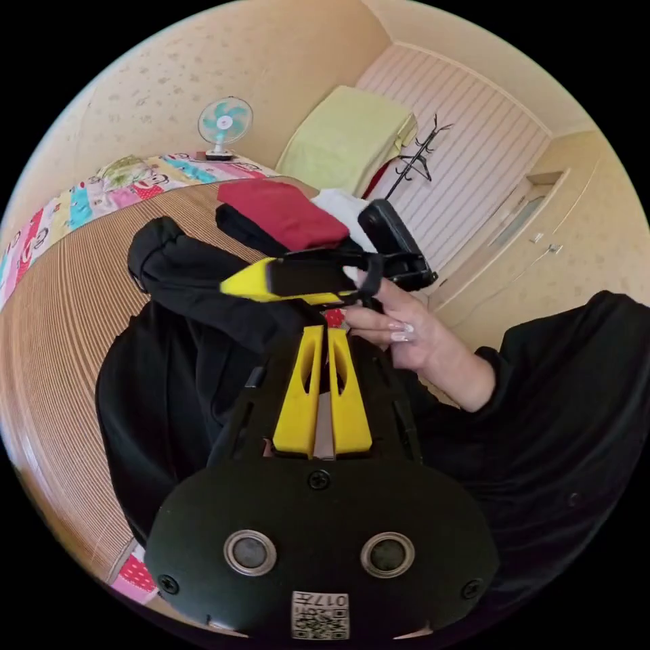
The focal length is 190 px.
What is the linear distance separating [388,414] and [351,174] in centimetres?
186.9

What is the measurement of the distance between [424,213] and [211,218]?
1.961 meters

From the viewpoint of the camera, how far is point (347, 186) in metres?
1.387

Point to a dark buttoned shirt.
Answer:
[562, 433]

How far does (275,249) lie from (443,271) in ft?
6.569

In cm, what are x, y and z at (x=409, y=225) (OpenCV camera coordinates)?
(87.2, -110.5, 171.5)

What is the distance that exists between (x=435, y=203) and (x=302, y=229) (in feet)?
6.165

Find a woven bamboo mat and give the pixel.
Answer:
(40, 352)

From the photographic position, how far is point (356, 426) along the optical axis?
6.7cm

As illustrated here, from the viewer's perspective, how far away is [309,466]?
0.161 ft

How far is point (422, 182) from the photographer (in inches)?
55.73

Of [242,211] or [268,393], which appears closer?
[268,393]

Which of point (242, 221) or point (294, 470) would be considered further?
point (242, 221)

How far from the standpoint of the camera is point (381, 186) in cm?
156.3

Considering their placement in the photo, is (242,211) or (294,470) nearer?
(294,470)

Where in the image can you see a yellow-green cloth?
(345, 135)

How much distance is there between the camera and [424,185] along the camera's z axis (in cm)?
142.4

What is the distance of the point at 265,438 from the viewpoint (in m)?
0.062

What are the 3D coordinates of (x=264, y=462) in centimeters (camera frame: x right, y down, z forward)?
(-1.9, 4.1, 4.9)

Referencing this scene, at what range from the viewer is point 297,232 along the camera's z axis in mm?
418
